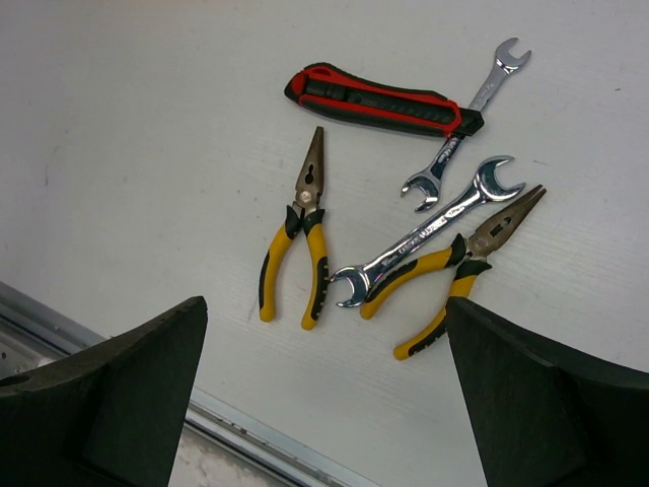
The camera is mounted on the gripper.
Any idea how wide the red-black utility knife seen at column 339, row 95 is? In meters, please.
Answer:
0.032 meters
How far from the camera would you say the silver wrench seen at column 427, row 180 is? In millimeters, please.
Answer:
307 millimeters
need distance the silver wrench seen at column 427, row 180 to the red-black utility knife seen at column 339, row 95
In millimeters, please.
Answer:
96 millimeters
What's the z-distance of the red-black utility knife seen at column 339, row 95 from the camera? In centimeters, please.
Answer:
31.4 centimeters
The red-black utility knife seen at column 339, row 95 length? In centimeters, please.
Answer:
15.4 centimeters
